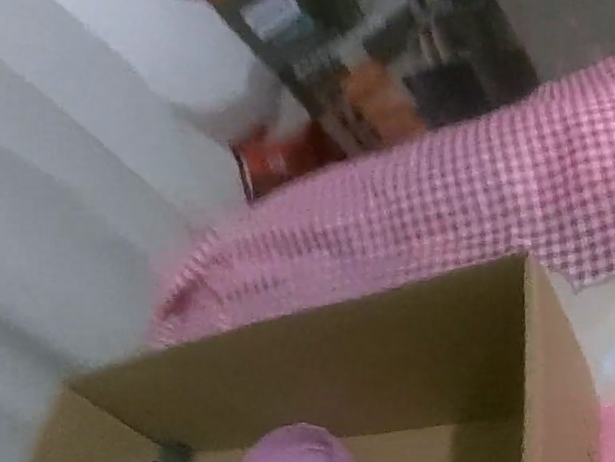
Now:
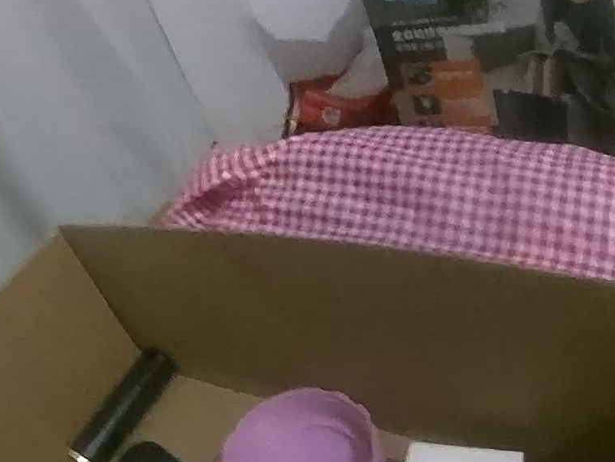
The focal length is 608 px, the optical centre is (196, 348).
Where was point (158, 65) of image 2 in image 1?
[112, 180]
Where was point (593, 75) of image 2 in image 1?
[477, 21]
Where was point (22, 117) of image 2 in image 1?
[14, 275]
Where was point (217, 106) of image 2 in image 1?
[179, 193]
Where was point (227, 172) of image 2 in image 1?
[181, 279]
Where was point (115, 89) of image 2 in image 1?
[84, 217]
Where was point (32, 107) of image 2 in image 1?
[19, 262]
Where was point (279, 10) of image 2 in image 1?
[194, 86]
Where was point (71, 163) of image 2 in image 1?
[74, 297]
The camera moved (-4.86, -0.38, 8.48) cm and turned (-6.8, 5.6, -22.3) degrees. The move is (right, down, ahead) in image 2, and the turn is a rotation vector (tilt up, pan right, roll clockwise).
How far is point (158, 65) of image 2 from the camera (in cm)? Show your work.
In image 1: (112, 180)
Lens distortion: too large to triangulate
Depth by eye ≈ 127.5 cm
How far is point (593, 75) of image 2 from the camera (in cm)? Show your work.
In image 1: (477, 21)
Lens distortion: too large to triangulate
Depth by eye ≈ 74.4 cm
